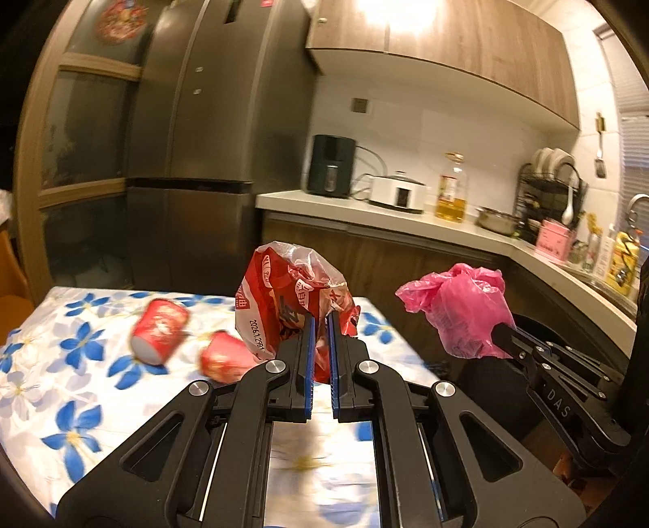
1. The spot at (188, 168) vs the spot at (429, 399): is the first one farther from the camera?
yes
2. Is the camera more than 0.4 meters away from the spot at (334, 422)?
no
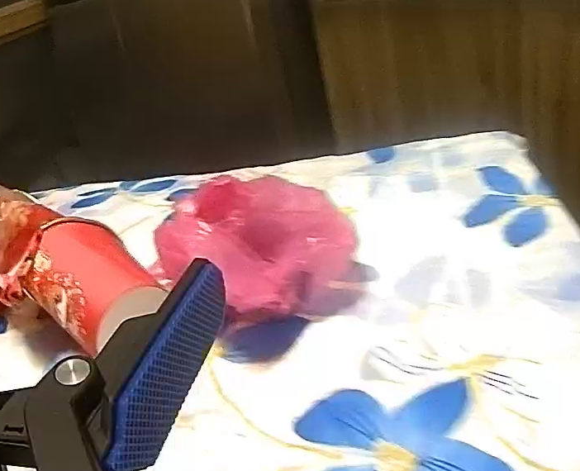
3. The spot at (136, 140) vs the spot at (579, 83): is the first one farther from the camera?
yes
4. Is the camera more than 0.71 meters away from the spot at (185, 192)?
no
